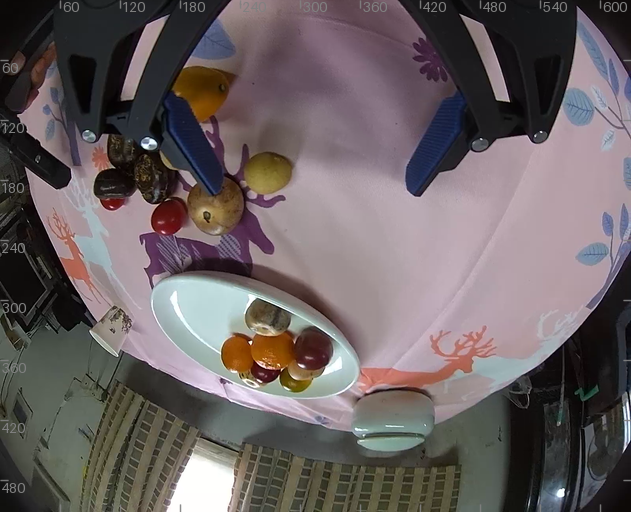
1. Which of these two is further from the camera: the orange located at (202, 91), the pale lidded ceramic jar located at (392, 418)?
The pale lidded ceramic jar
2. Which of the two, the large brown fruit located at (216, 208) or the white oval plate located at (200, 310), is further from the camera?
The white oval plate
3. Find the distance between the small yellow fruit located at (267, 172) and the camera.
Around 0.129 metres
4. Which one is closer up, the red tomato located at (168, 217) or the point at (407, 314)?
The red tomato located at (168, 217)
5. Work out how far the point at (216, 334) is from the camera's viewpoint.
Around 0.293 metres
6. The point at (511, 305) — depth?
Around 0.170 metres
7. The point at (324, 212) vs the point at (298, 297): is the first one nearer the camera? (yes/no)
Yes
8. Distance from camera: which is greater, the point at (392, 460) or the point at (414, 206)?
The point at (392, 460)
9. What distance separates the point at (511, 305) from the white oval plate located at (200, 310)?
Around 0.336 metres
